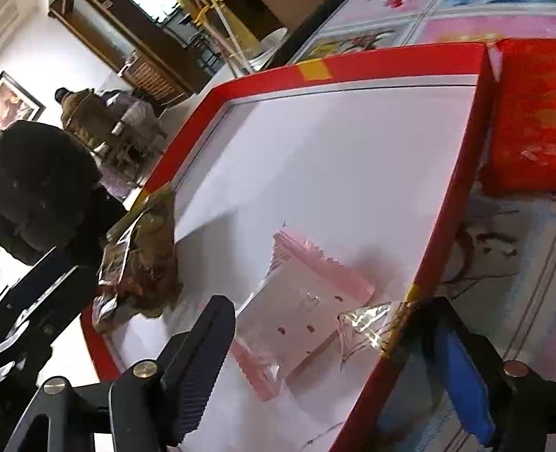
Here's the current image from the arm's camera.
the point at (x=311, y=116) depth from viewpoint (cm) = 22.8
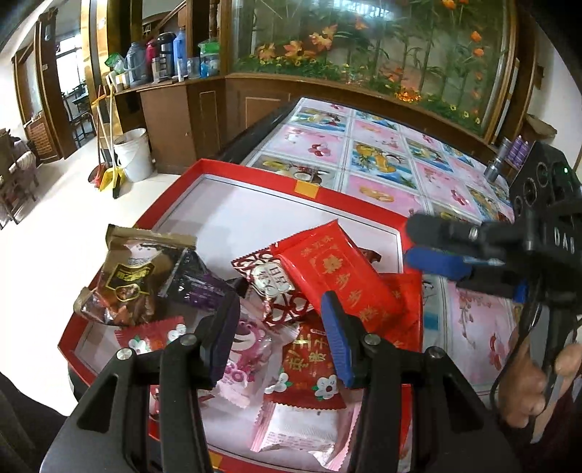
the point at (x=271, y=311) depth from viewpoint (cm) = 14.9
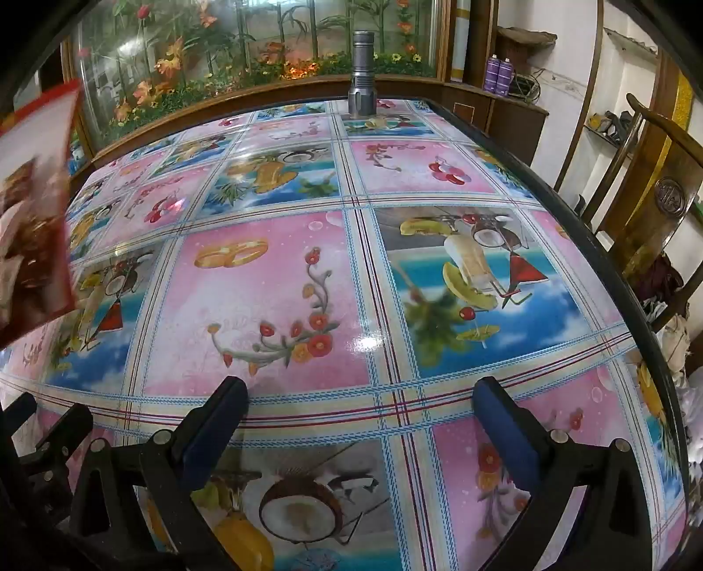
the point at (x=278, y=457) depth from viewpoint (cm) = 9.6
